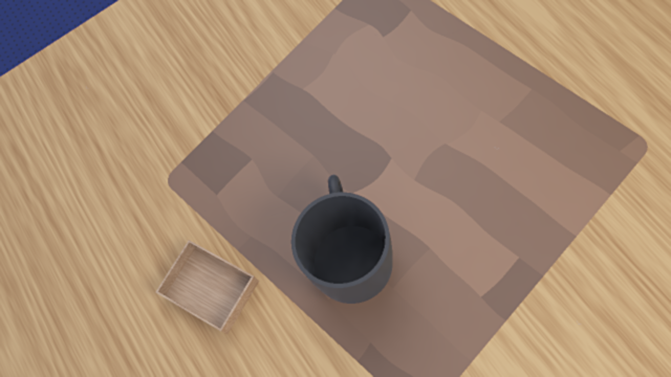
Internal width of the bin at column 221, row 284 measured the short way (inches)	2.2
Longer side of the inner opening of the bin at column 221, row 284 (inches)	3.0
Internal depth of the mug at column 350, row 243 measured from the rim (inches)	3.2
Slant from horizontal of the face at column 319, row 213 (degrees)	89
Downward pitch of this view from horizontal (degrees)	68
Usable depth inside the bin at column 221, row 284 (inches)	0.8
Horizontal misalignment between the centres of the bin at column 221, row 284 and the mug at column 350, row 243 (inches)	5.6
